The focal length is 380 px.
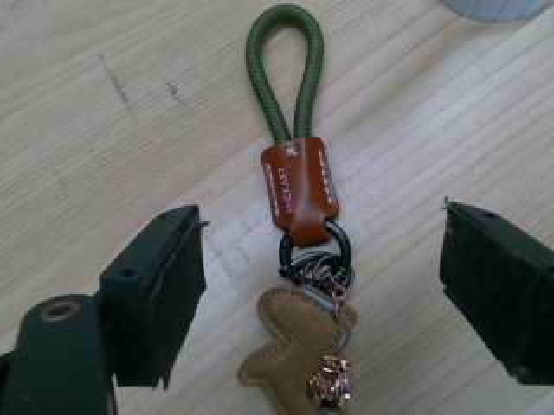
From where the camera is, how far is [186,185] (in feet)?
0.523

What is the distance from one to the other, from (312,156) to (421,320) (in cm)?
7.4

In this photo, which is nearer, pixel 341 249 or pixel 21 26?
pixel 341 249

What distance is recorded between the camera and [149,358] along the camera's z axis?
0.233 feet

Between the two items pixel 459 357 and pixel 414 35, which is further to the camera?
pixel 414 35

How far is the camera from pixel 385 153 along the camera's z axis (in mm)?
151

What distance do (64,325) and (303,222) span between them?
9.5 centimetres

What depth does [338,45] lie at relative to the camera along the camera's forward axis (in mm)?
163

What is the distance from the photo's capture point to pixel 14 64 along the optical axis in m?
0.182

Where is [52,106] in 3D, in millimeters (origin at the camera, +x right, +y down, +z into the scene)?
(-104, -47, 175)

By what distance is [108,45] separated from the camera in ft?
0.584

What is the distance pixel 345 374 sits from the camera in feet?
0.436

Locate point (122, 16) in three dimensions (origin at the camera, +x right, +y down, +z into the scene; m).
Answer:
(-0.074, -0.092, 0.180)

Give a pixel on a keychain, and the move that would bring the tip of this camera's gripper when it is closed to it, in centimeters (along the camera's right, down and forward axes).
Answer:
(298, 185), offset (-0.3, -1.6, 3.2)

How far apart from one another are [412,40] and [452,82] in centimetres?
2.5

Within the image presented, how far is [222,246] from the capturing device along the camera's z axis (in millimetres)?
152

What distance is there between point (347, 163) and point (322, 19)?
0.068 meters
